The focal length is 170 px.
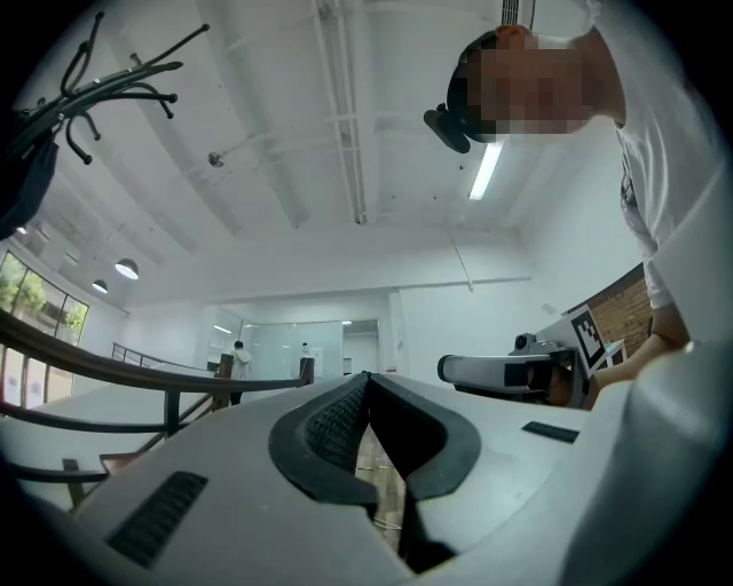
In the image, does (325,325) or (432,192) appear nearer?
(432,192)

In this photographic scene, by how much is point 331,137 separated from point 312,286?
2221 millimetres

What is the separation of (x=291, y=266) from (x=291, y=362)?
2518 mm

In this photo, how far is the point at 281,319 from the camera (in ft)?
14.273

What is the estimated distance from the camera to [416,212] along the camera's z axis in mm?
3117

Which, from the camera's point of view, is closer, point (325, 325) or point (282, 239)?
point (282, 239)

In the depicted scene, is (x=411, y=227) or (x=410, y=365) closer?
(x=410, y=365)

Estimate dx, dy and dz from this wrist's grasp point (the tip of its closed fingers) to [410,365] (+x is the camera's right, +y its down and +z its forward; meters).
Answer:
(0.564, 0.930, 2.072)

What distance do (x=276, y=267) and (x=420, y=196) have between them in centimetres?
287.0

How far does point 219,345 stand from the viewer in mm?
3262

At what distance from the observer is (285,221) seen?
3.159 metres

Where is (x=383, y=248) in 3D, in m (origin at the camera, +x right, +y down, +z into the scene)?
(0.261, -0.751, 2.909)

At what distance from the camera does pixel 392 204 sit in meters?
2.954

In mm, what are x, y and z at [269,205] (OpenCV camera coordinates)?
(-1832, -1632, 2781)

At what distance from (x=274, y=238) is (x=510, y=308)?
14.935 ft

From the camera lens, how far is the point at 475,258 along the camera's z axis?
2.791m

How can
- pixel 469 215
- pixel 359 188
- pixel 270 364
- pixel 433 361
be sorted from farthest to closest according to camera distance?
pixel 270 364
pixel 469 215
pixel 359 188
pixel 433 361

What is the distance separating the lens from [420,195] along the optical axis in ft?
9.103

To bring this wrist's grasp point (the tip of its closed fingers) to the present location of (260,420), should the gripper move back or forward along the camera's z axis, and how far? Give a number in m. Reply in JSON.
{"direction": "back", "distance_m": 0.057}

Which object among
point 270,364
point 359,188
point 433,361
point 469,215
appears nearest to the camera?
point 433,361

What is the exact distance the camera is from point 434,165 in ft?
7.415

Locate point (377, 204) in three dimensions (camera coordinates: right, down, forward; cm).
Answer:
(16.4, -152.9, 279.5)

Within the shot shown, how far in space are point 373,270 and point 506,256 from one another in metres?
2.616

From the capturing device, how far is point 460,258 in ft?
9.143

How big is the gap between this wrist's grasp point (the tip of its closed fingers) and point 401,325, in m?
2.603

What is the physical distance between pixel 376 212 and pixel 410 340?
2.255 metres

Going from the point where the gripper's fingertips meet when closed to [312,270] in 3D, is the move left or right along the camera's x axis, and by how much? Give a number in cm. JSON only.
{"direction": "left", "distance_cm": 93.0}
